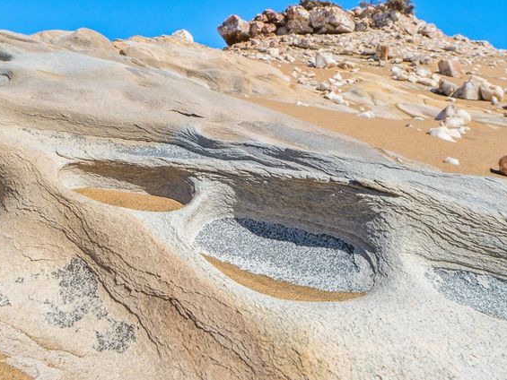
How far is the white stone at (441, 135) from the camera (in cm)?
573.4
